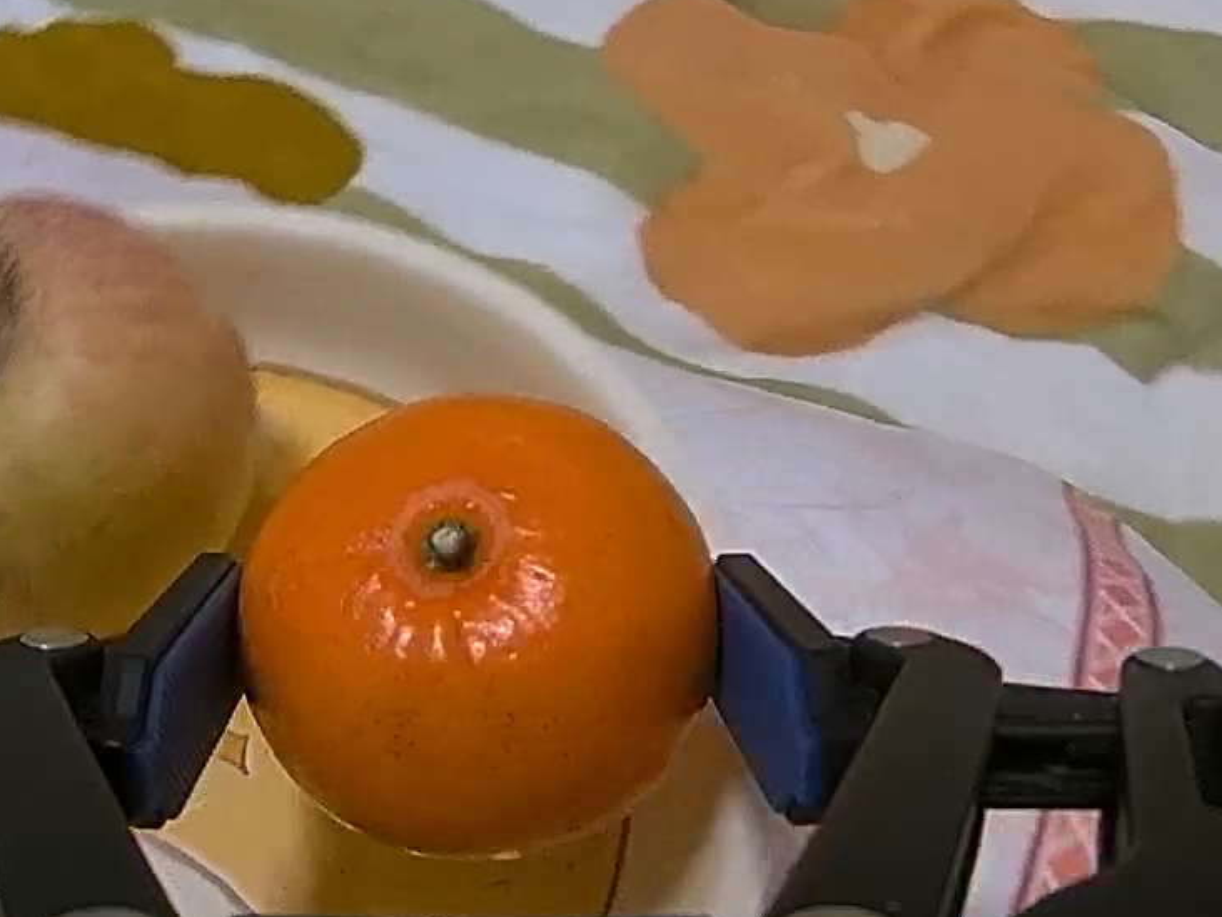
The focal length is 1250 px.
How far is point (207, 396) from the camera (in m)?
0.18
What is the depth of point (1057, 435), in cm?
44.6
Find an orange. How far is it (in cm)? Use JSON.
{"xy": [479, 602], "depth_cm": 11.7}
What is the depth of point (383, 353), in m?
0.23
